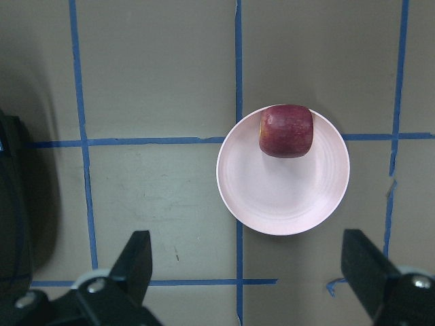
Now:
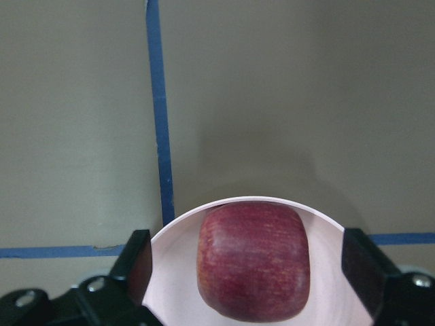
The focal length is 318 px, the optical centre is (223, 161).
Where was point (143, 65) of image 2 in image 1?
[231, 41]
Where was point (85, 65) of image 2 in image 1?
[203, 41]
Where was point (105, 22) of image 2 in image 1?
[214, 20]
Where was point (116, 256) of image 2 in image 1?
[210, 143]
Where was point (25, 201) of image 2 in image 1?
[164, 111]
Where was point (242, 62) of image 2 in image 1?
[280, 41]
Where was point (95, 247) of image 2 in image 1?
[198, 138]
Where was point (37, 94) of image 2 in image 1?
[177, 54]
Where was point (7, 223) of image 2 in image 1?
[153, 124]
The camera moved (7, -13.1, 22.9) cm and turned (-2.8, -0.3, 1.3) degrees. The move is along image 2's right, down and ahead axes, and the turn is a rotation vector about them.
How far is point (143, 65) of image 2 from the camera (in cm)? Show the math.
In image 1: (231, 41)
Lens distortion: small
Without the rotation = (231, 41) rotated by (2.8, 0.3, -1.3) degrees = (230, 23)
Parallax in x = 230 - 143 = 87 px
Pixels from centre = 230 - 223 = 7 px
Depth = (focal length * move right - pixels from centre * move ahead) / parallax = (318 * 7 - 7 * 22.9) / 87 = (2226 - 160.3) / 87 = 2065.7 / 87 = 23.7 cm
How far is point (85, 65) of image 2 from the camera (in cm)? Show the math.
In image 1: (203, 41)
Lens distortion: small
Without the rotation = (203, 41) rotated by (2.8, 0.3, -1.3) degrees = (201, 23)
Parallax in x = 201 - 85 = 116 px
Pixels from centre = 201 - 223 = -22 px
Depth = (focal length * move right - pixels from centre * move ahead) / parallax = (318 * 7 - (-22) * 22.9) / 116 = (2226 - (-503.8)) / 116 = 2729.8 / 116 = 23.5 cm
